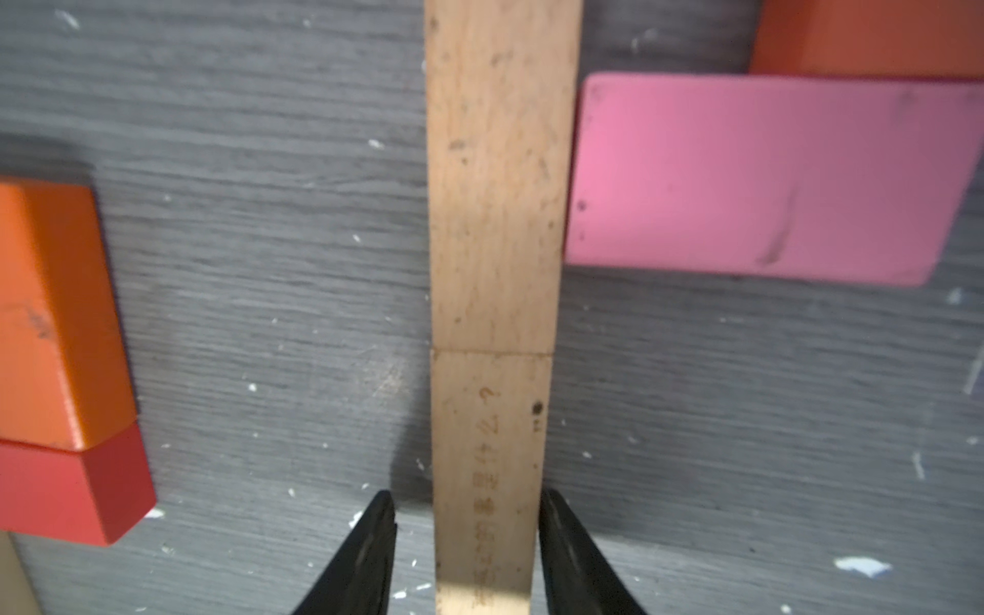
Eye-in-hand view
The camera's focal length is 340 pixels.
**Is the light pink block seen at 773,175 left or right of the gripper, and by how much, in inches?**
1.9 in to the right.

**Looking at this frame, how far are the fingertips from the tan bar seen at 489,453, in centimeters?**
Estimated at 3.5 cm.

